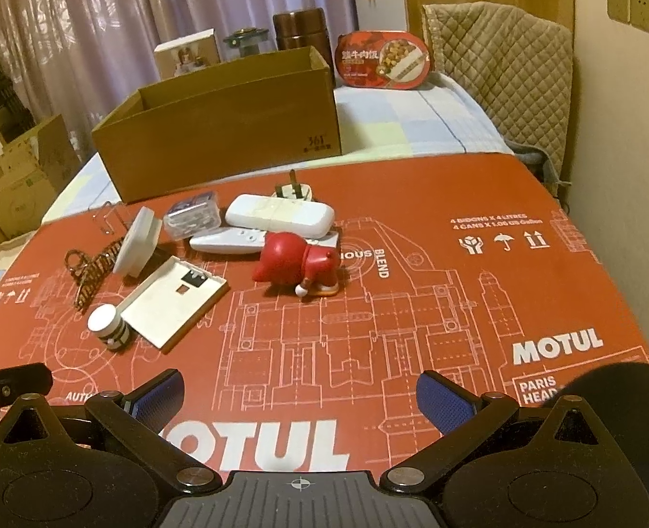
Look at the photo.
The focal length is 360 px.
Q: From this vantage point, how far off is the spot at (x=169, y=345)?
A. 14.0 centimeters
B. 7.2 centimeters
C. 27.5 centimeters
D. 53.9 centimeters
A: C
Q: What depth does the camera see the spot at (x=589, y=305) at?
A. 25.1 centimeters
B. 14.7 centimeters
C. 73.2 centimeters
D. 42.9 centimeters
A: A
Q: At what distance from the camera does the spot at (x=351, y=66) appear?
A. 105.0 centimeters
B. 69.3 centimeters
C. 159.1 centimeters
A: B
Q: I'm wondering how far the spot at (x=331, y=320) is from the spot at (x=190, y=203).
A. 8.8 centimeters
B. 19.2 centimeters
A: B
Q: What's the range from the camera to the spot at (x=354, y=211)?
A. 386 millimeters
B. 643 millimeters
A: A
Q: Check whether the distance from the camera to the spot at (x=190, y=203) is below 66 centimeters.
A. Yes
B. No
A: A
